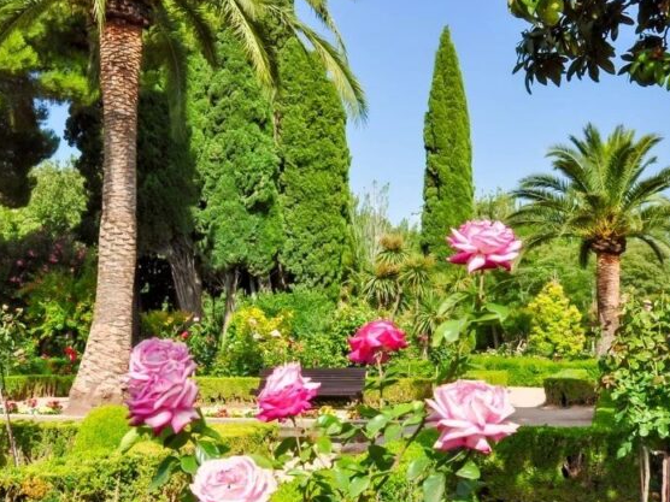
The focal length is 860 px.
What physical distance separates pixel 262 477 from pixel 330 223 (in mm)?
21036

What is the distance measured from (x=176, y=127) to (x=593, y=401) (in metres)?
8.75

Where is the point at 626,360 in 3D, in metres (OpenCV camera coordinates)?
(1.69, 0.64, 5.01)

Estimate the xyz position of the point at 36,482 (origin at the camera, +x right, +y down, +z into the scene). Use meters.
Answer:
(-1.82, 1.41, 5.32)

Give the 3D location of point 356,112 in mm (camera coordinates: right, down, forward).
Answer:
(269, -1764, 10887)

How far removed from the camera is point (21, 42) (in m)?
14.7

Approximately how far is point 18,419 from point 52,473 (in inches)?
148

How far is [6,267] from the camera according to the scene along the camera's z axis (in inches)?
756

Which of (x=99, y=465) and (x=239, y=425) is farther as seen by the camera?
(x=239, y=425)

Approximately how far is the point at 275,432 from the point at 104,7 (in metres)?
6.07

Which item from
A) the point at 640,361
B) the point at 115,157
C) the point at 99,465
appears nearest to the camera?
the point at 640,361

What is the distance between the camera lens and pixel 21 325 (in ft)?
48.1

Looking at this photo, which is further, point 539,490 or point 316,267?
point 316,267

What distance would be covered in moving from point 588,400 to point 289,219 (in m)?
9.68

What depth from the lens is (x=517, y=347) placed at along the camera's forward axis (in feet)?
83.0

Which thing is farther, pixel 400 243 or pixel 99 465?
pixel 400 243

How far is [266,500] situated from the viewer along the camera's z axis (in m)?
1.60

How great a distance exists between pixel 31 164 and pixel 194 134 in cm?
452

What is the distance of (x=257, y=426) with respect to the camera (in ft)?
25.0

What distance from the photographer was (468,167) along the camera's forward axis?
26577mm

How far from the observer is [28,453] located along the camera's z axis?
8405mm

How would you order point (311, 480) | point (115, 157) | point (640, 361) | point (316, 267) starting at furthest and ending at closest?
point (316, 267)
point (115, 157)
point (640, 361)
point (311, 480)

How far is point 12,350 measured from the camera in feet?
40.8
